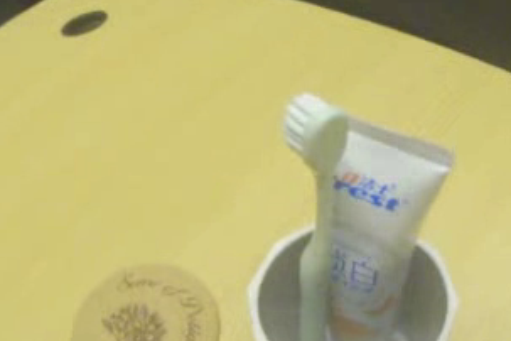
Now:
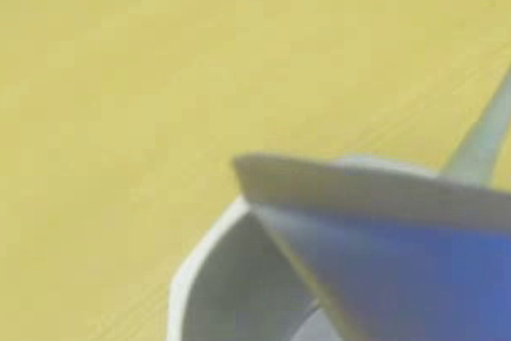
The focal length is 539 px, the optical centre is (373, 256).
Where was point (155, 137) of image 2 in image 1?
[10, 211]
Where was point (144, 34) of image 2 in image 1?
out of view
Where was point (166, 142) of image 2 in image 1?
[17, 213]
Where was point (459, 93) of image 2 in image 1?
[190, 149]
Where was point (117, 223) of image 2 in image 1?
out of view
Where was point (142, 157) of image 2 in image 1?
[4, 225]
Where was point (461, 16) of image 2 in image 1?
[196, 95]
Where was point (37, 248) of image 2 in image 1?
out of view
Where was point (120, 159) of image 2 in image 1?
out of view
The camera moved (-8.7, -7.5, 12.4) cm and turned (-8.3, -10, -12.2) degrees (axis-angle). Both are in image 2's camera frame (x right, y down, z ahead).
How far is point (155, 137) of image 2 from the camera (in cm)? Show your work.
Same point in image 1: (10, 211)
Lens distortion: too large to triangulate
Depth ≈ 25.6 cm
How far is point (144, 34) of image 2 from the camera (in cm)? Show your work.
Same point in image 1: out of view, so can't triangulate
Depth ≈ 29.2 cm
